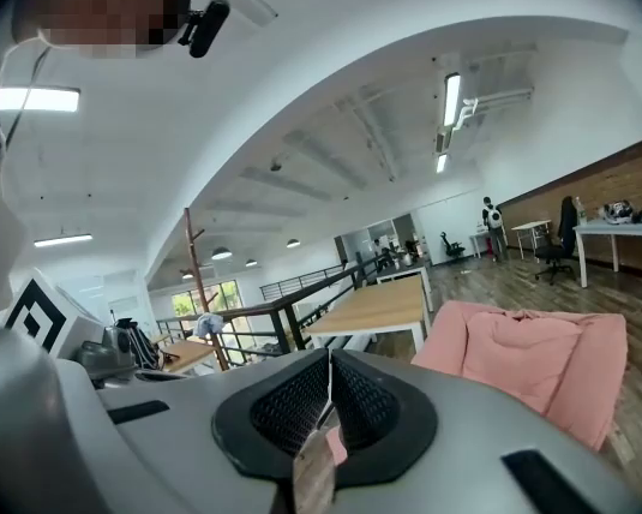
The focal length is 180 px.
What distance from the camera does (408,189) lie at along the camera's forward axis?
209.38 inches

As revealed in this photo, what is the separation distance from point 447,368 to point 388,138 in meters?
4.308

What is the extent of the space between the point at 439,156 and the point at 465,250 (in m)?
2.932

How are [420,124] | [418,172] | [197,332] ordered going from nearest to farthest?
1. [197,332]
2. [420,124]
3. [418,172]

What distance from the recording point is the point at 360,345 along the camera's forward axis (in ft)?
6.572

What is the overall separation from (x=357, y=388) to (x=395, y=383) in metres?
0.021

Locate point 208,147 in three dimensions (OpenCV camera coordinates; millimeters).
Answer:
(-1032, -993, 1361)

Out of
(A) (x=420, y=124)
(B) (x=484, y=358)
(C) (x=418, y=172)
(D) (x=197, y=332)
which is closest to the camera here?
(B) (x=484, y=358)

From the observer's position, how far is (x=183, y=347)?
142.3cm

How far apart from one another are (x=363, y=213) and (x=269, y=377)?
6.236 meters

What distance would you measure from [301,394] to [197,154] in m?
2.106

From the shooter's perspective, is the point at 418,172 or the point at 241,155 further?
the point at 418,172

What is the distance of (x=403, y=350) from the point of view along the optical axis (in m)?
1.735

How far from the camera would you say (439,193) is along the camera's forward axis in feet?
15.882

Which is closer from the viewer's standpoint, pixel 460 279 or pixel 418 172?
pixel 460 279

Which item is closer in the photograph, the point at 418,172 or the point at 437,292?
the point at 437,292

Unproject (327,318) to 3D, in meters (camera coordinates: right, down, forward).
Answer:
(0.045, 0.491, 1.388)

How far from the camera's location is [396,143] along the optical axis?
3.624 m

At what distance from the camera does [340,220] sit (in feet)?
19.844

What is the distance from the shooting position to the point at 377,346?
6.597 feet

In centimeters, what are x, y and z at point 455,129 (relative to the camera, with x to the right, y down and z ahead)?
(234.4, -228.5, 232.8)

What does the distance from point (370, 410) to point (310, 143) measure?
3.725m

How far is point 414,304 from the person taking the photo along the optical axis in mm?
1072
